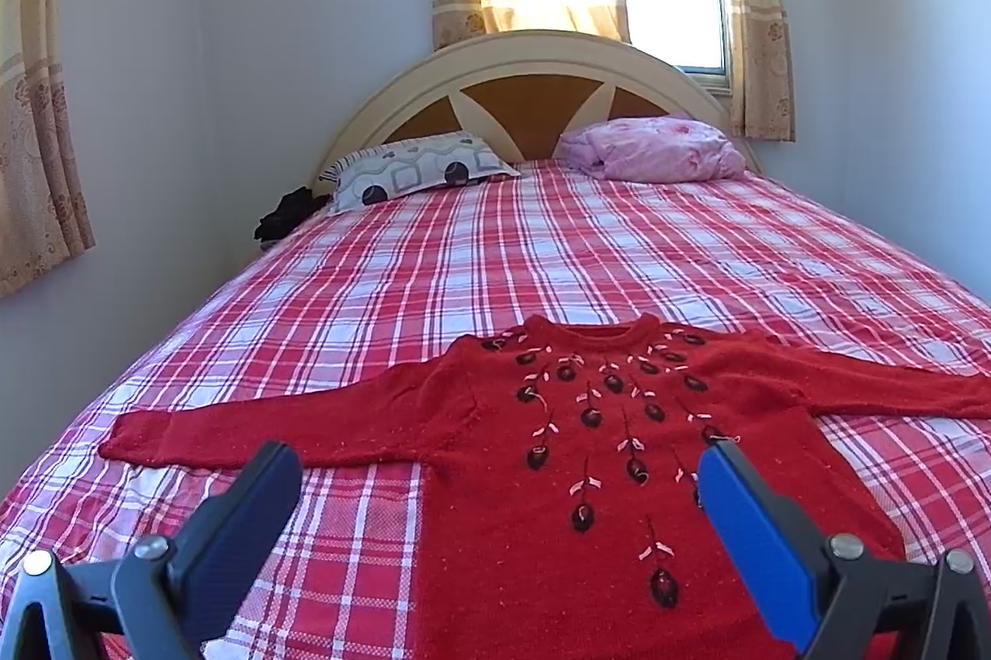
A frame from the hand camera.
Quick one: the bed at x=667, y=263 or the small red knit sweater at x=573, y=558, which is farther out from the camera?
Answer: That's the bed.
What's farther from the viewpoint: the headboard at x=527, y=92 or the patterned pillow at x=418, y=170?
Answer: The headboard sits farther back.
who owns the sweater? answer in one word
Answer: unknown
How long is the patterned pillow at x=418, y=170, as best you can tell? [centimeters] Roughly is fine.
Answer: around 53cm
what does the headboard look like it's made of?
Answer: it looks like it's made of wood.
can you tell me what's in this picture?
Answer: a red sweater with dark decorations is spread out on a bed with a red and white plaid cover, with a gripper's two jaws in the foreground.
